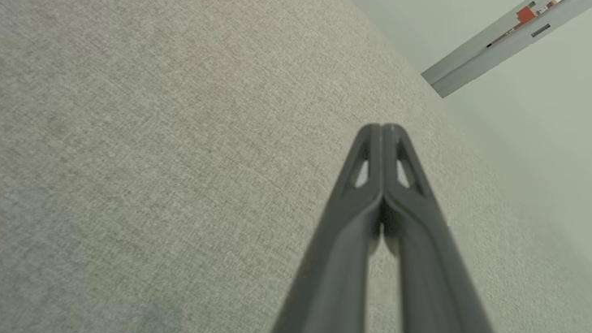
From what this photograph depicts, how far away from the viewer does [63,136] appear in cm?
17.2

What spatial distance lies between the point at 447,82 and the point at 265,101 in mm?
617

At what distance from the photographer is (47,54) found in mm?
180

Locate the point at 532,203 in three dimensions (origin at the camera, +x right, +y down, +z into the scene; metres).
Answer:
(0.308, 0.051, 0.485)

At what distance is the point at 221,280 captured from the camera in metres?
0.186

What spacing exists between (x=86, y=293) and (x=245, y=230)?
67mm

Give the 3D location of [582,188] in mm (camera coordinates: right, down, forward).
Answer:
(639, 55, 805)

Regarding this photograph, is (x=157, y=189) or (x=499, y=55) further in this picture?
(x=499, y=55)

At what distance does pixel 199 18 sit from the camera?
0.240 m

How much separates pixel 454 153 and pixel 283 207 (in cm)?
23.5

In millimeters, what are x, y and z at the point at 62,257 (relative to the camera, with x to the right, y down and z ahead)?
(-80, 31, 157)

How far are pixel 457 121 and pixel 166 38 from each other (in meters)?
0.340

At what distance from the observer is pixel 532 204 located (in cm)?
48.6

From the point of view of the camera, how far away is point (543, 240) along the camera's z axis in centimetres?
44.1

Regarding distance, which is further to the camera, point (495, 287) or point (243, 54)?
point (495, 287)

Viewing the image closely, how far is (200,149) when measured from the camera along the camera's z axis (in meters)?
0.204

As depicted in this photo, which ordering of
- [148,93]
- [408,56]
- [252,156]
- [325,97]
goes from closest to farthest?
[148,93] → [252,156] → [325,97] → [408,56]

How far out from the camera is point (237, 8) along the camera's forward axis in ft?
0.873

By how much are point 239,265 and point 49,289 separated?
0.070m

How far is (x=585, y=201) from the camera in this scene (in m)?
0.825

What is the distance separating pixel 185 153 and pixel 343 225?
0.463 ft

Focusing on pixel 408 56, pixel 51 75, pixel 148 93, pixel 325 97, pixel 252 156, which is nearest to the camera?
pixel 51 75
